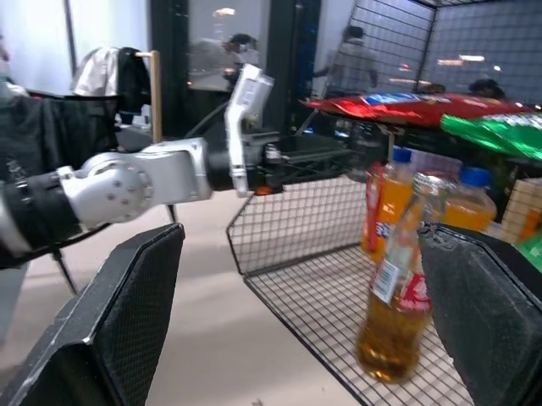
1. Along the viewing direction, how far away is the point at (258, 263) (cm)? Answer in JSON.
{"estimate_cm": 43}
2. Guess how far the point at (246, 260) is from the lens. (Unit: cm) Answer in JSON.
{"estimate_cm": 43}
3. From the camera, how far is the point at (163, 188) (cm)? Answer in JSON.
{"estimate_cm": 29}
